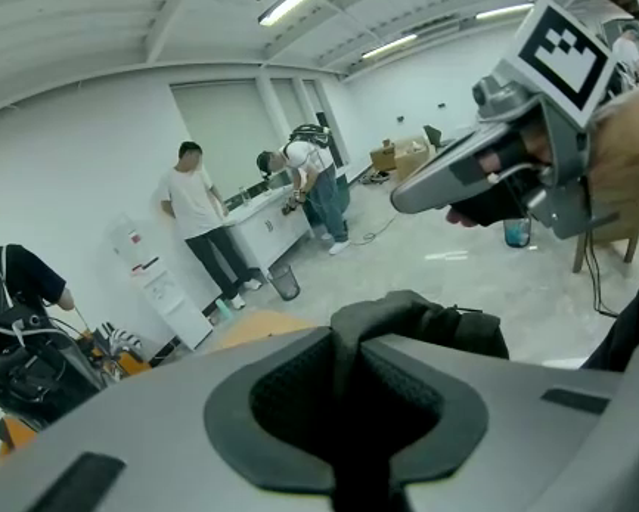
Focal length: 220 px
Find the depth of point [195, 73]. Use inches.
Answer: It's 75.4 in away.
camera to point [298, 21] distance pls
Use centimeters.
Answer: 191.2 cm from the camera.
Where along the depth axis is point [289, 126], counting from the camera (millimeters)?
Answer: It's 3315 mm away.
